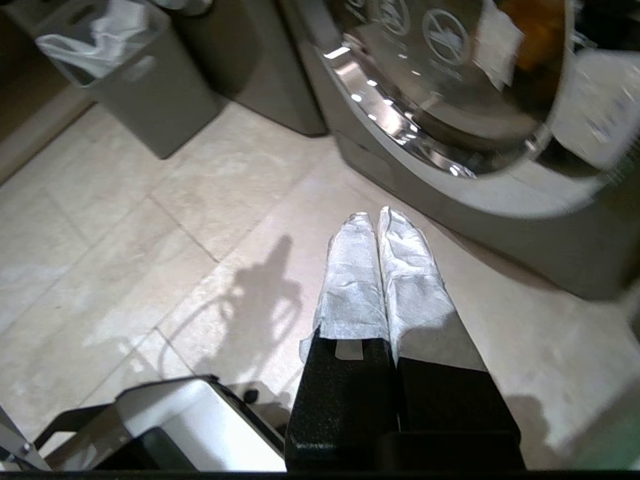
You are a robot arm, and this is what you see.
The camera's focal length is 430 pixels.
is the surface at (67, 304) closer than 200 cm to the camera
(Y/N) Y
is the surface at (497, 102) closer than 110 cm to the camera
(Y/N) Y
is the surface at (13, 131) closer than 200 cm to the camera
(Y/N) Y
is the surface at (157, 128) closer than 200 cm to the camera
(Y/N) Y
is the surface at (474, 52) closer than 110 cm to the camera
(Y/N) Y
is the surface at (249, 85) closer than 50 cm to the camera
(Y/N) N
